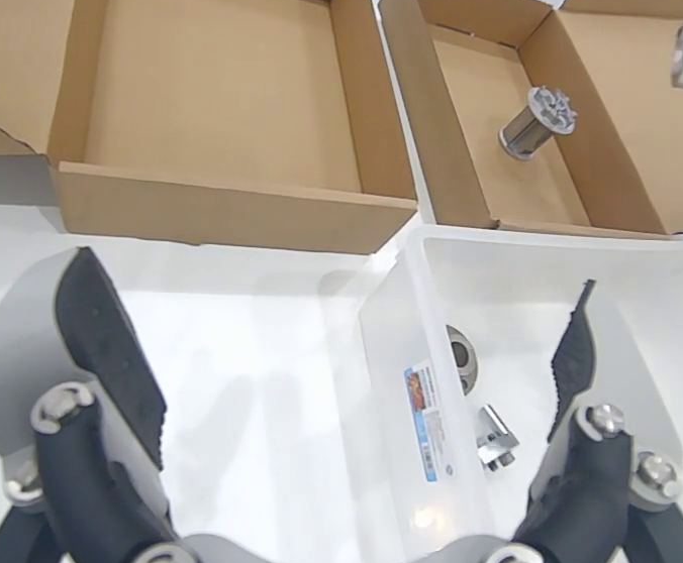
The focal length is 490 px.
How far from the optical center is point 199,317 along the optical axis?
0.301 m

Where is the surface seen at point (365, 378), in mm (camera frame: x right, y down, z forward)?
(16, 66, 330)

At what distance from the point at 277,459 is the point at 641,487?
0.232 m

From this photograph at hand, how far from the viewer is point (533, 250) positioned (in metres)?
0.337

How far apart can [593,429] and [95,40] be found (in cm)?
38.8

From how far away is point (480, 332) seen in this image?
1.285ft

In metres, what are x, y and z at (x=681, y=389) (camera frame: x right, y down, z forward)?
(0.293, 0.094, 0.419)

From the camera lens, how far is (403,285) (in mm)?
283

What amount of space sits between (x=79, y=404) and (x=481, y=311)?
1.172 feet

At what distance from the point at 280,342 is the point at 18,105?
200 mm

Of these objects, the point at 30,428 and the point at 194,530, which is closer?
the point at 30,428

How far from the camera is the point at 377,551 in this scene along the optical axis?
0.943ft

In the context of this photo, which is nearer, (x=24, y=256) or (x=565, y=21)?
(x=24, y=256)

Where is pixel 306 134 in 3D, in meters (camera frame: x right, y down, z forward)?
(-0.029, -0.123, 0.398)

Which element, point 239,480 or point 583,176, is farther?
point 583,176

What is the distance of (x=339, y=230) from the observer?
12.88 inches

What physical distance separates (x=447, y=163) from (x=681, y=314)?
24.1 cm

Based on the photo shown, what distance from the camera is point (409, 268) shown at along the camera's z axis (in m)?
0.273

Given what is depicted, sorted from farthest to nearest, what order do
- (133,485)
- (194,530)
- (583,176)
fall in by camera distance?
(583,176), (194,530), (133,485)

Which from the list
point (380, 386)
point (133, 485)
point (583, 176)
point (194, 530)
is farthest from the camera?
point (583, 176)

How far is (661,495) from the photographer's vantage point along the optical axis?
8.3cm

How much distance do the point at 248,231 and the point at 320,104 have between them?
167 mm

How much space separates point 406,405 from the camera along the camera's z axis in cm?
28.3
